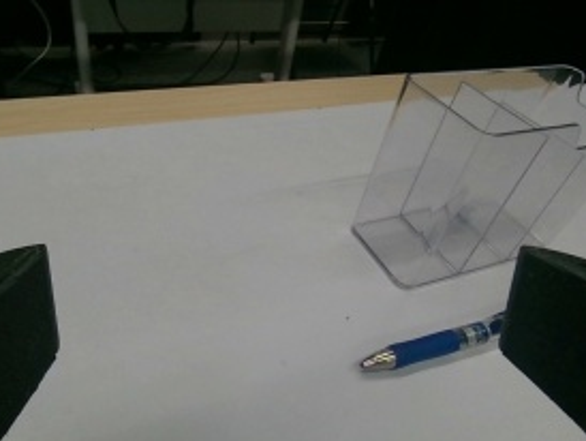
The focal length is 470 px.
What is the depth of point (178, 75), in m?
1.790
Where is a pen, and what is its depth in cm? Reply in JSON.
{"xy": [473, 335], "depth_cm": 23.4}
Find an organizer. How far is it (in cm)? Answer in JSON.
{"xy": [499, 155], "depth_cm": 20.7}
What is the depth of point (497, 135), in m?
0.197
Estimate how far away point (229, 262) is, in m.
0.266
